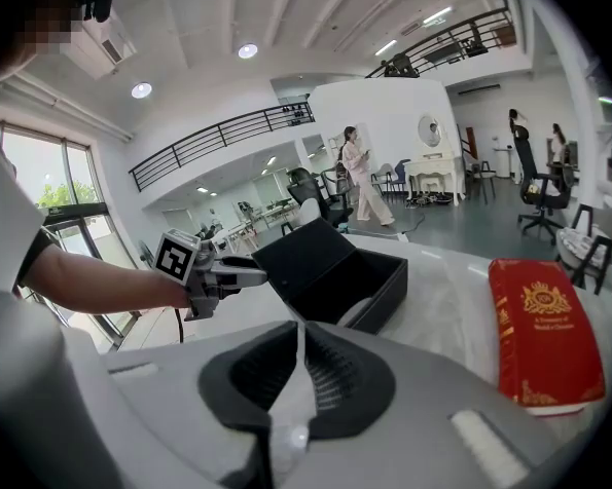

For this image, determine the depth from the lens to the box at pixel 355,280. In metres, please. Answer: Roughly 0.36 meters from the viewpoint.
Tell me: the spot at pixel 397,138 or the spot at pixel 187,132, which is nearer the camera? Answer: The nearer one is the spot at pixel 397,138.
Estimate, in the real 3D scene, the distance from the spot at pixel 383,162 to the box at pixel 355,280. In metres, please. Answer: Just about 4.06 meters.
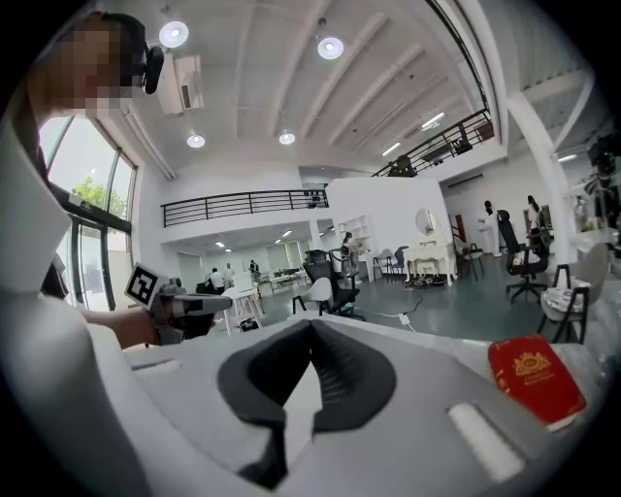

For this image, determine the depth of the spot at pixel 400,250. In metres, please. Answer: About 3.37 meters from the camera.
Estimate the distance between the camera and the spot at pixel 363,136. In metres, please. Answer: It's 6.07 meters away.
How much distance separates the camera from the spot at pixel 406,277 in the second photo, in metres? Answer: The spot at pixel 406,277 in the second photo sits about 3.41 meters away.
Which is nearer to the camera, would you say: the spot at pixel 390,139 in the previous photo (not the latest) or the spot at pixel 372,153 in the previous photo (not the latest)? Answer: Pretty sure it's the spot at pixel 390,139 in the previous photo (not the latest).
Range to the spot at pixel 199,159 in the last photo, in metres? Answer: I'd say 4.20 meters.
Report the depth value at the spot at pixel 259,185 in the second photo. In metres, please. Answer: That's 5.10 meters.
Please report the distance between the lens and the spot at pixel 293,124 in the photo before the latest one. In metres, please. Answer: 4.61 meters or so.
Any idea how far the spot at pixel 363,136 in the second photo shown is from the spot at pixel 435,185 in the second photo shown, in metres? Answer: Roughly 5.61 meters.
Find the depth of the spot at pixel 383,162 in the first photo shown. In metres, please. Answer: Maybe 3.35 meters.
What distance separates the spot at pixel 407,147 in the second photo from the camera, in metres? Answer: Maybe 6.25 meters.
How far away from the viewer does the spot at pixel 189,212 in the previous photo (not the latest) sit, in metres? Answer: The depth is 6.01 meters.
